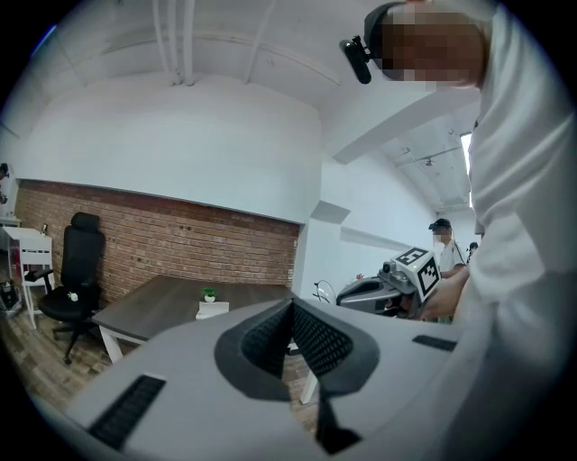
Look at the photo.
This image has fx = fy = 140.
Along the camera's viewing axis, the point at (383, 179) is 79.9 in out.
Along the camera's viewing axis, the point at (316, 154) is 58.0 in out.
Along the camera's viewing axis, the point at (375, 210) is 72.0 in out.
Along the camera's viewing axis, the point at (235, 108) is 44.0 in out.
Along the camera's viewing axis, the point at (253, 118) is 46.9 in out.
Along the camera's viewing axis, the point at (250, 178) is 45.6 in out.
